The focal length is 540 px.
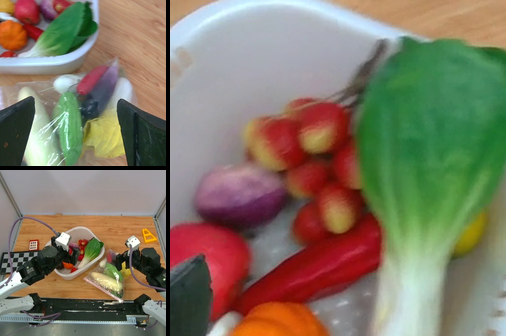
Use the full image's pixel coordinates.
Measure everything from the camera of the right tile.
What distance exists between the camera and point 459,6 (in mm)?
591

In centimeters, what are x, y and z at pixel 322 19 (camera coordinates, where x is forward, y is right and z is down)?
(40.0, -1.1, -10.7)

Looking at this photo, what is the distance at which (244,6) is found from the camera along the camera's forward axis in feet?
1.305

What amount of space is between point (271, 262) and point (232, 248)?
0.057m

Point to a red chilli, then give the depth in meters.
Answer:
(314, 269), 0.407 meters

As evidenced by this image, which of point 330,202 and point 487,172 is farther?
point 330,202

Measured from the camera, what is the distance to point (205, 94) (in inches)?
16.27

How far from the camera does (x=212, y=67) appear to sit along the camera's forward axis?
0.406 metres

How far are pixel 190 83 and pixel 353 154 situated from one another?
0.128m

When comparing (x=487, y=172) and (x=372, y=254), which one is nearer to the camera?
(x=487, y=172)

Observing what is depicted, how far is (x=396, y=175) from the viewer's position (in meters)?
0.349

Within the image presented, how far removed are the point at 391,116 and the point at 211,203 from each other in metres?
0.160

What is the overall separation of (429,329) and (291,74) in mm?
221

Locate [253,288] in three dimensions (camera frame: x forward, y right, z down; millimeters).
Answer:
(412, -65, 93)

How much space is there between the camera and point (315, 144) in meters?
0.385

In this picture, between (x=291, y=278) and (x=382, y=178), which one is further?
(x=291, y=278)

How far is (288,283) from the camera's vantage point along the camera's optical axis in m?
0.406

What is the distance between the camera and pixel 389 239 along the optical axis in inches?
14.33

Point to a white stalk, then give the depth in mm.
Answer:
[408,315], 363 mm
